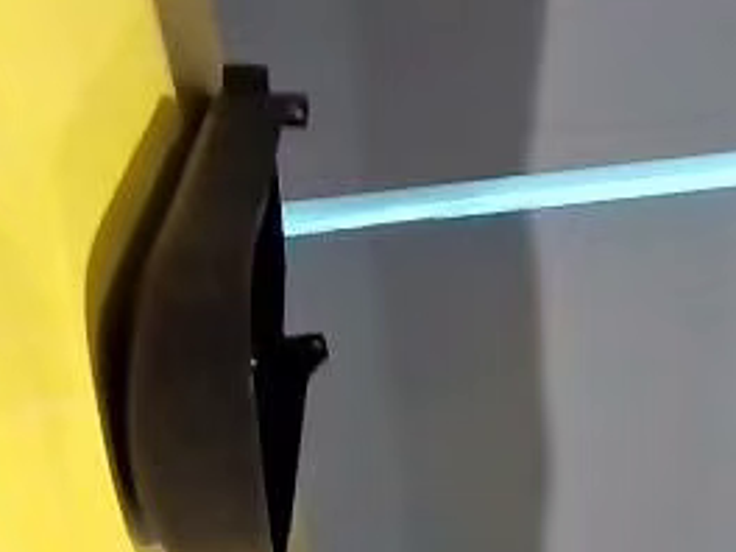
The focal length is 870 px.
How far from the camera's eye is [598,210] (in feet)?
2.903

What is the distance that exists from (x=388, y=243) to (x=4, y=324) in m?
0.716

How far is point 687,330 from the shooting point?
95.1 cm

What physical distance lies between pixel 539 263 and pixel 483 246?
62mm

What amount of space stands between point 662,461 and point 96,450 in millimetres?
905

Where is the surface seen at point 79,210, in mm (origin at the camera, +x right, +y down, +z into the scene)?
(-78, -18, 233)

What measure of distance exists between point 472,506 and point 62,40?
0.905 meters

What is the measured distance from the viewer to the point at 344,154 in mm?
848

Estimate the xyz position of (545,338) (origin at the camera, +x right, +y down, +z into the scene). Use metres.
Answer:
(0.190, 0.066, 0.951)

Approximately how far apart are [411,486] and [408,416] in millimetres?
96

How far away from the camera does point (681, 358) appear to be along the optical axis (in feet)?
3.174

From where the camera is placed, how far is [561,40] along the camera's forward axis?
2.652 ft

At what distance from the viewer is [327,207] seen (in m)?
0.872

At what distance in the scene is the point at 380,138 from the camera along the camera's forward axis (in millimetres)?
842

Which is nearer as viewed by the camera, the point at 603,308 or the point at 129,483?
the point at 129,483

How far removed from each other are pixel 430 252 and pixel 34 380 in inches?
28.19

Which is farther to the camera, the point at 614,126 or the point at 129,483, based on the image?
the point at 614,126

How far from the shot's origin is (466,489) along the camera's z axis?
103.9 cm

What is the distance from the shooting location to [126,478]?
263mm

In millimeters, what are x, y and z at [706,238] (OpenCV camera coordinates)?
(347, -40, 902)
